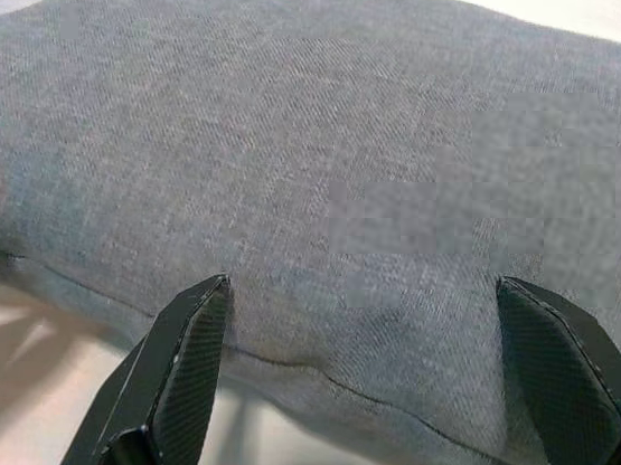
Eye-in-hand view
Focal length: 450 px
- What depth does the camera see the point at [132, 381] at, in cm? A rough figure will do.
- 7 centimetres or so.
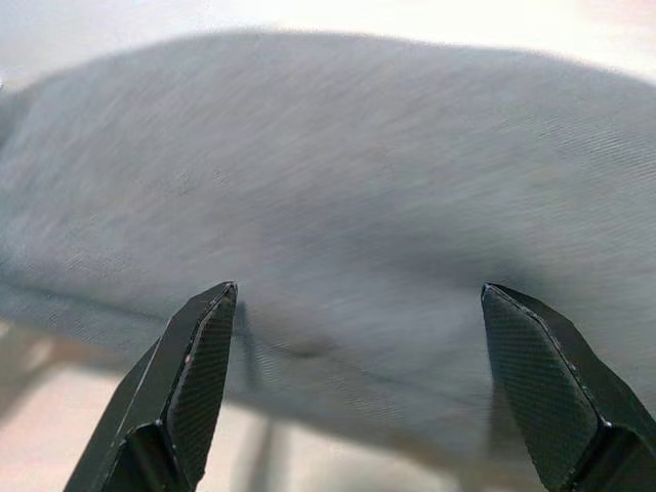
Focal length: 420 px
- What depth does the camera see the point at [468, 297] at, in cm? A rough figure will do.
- 10 centimetres or so.
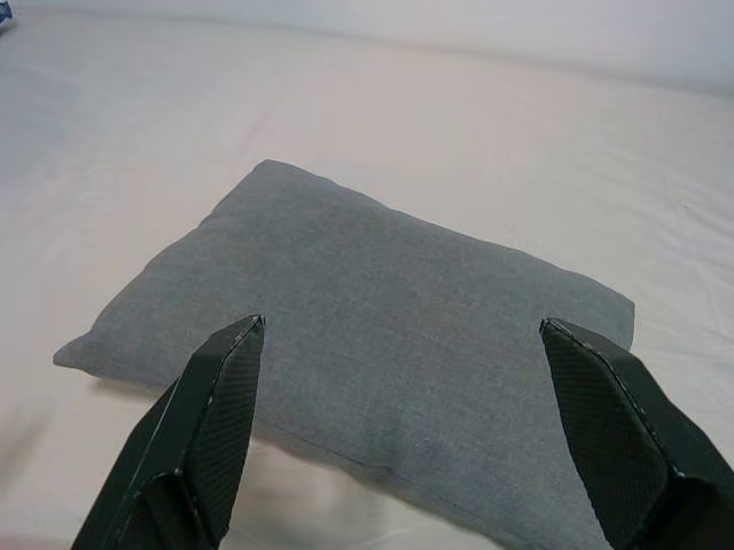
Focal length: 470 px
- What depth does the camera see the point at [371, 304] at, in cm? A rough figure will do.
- 31 centimetres or so.
